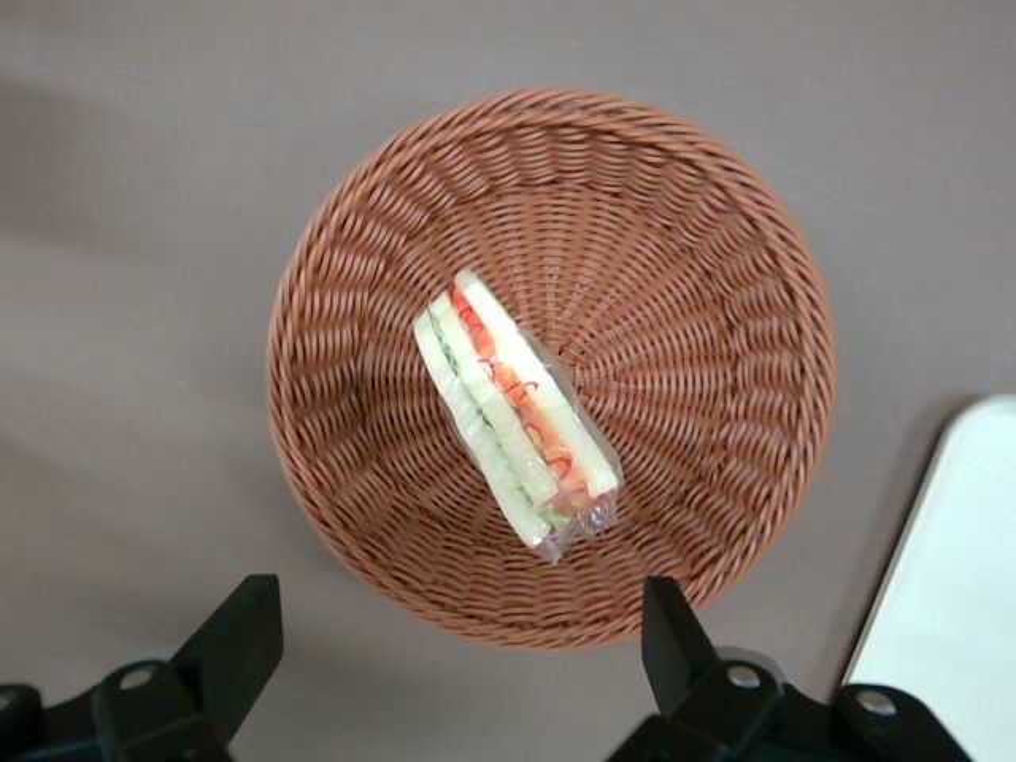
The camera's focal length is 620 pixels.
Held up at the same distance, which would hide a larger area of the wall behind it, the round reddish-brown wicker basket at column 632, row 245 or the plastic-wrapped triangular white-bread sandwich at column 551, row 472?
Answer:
the round reddish-brown wicker basket
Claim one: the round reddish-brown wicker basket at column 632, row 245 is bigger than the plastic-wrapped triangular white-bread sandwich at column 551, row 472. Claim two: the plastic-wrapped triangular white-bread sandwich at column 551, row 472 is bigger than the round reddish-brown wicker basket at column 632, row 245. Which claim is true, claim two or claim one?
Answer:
claim one
